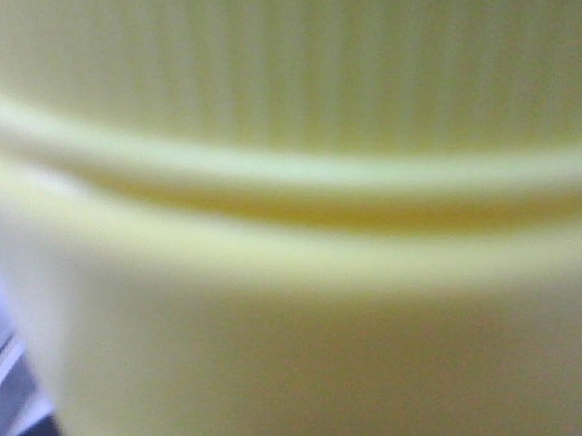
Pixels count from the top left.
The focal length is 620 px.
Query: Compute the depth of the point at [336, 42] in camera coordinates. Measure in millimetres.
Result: About 191 millimetres.
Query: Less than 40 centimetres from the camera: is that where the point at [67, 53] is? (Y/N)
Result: Y.
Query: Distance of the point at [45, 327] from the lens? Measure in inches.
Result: About 4.1 inches.
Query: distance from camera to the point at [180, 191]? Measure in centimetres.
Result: About 20.7 centimetres.
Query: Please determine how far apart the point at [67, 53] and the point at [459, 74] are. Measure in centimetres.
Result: About 13.4 centimetres.
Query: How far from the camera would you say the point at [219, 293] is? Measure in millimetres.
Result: About 110 millimetres.
